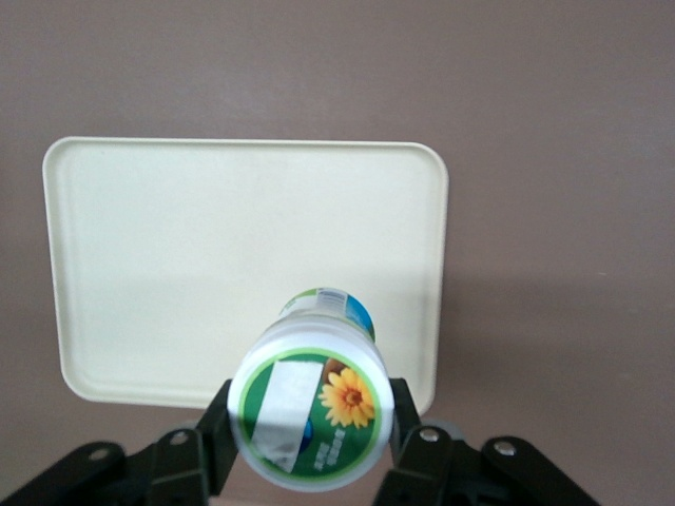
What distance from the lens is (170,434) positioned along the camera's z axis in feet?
0.345

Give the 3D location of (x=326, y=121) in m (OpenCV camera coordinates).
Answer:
(-0.015, -0.121, 0.373)

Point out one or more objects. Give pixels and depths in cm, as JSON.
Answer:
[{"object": "green gum", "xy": [311, 414], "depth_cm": 13.0}]

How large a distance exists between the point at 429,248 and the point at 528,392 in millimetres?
177

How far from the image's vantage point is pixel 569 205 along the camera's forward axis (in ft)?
1.208

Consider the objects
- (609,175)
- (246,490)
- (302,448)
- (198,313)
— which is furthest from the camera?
(246,490)

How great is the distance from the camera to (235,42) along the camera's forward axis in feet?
1.207

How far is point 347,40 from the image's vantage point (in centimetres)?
36.1

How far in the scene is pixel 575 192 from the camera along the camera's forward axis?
366 millimetres

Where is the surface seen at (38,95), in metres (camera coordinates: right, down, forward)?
(-0.294, -0.153, 0.389)

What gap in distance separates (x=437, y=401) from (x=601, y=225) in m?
0.229

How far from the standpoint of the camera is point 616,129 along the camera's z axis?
355 millimetres

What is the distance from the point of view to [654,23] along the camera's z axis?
0.340 metres

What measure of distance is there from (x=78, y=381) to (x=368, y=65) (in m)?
0.438

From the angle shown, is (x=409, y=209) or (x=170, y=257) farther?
(x=170, y=257)

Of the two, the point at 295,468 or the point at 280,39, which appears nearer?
the point at 295,468

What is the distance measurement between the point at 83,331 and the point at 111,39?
0.957 ft

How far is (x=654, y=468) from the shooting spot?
0.402 metres
